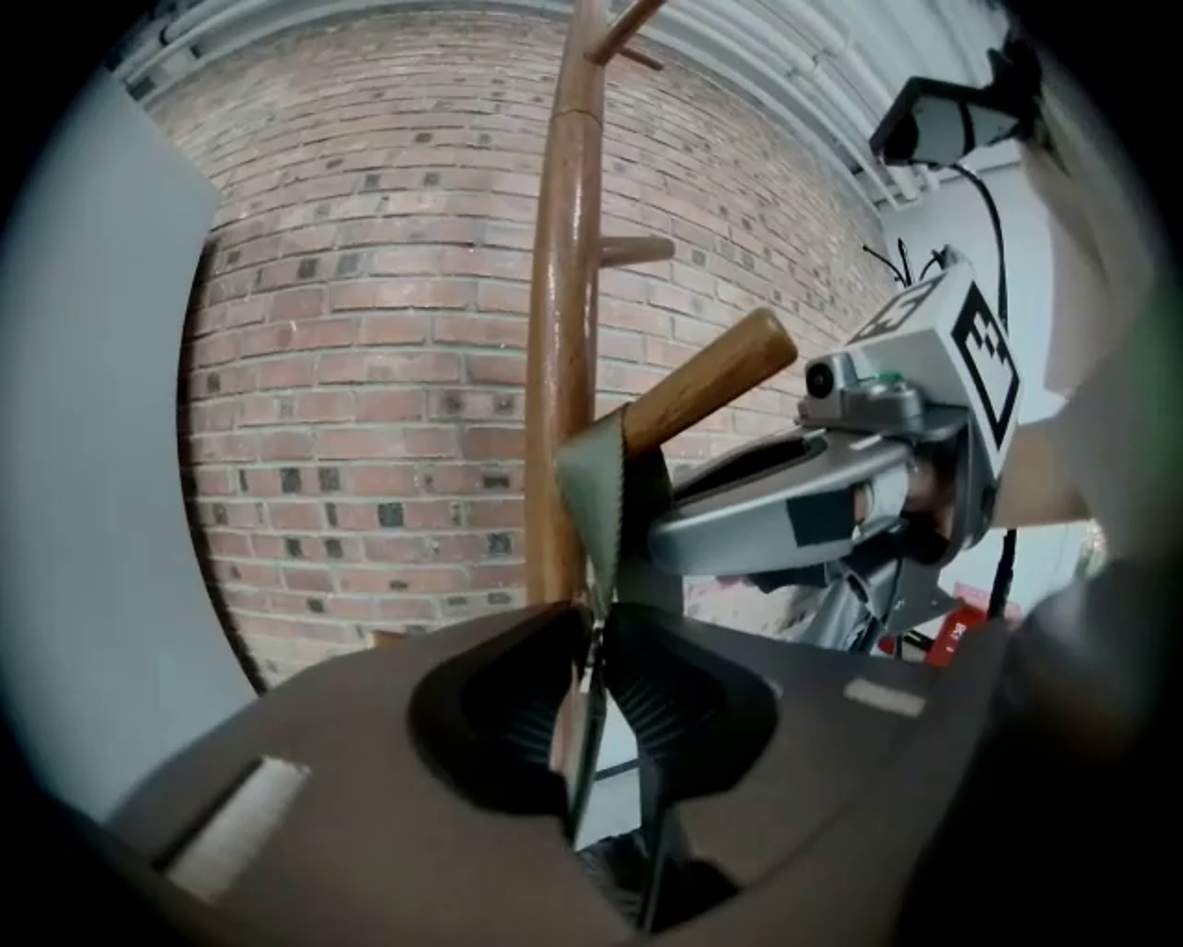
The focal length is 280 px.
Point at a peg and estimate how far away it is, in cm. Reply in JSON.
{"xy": [712, 380], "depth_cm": 7.0}
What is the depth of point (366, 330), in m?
0.327
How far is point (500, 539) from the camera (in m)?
0.456
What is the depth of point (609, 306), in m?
0.444
